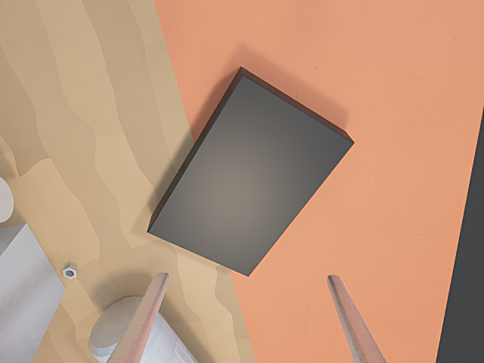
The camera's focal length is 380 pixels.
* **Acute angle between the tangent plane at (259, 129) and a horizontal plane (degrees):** 0
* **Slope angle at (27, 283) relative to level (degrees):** 90
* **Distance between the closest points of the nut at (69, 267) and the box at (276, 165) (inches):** 3
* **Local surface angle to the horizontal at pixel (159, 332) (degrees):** 78
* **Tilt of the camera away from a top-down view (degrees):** 28
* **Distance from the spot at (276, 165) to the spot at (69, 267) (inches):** 7
